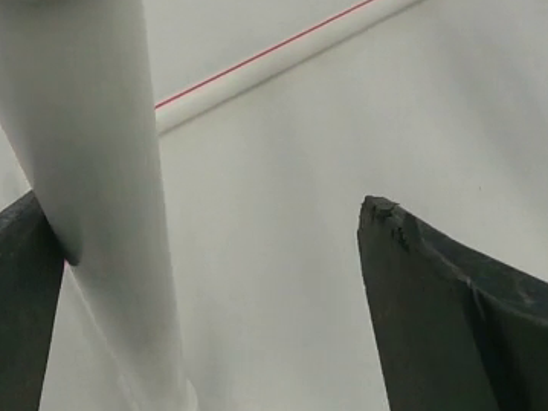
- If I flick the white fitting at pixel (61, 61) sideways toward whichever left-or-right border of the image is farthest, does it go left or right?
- right
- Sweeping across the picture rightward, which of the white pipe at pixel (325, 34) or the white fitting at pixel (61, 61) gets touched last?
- the white pipe
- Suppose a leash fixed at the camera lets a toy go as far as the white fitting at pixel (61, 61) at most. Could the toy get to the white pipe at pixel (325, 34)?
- no
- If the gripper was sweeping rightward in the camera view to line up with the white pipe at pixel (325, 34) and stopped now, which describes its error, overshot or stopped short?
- stopped short
